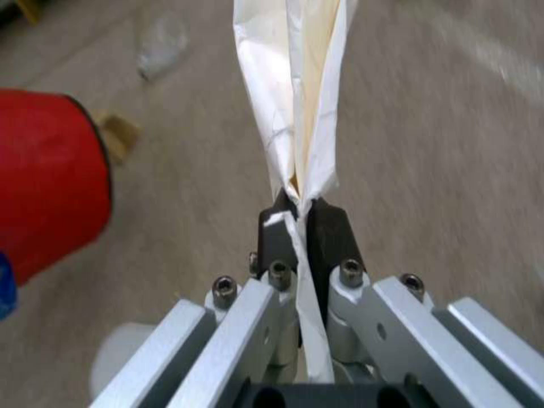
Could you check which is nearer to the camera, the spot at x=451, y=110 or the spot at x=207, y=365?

The spot at x=207, y=365

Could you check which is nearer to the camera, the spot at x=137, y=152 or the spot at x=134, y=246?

The spot at x=134, y=246

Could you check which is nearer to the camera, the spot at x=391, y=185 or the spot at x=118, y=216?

The spot at x=391, y=185

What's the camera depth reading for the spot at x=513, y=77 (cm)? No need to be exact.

42 cm

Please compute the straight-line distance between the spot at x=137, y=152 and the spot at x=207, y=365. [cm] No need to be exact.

62 cm

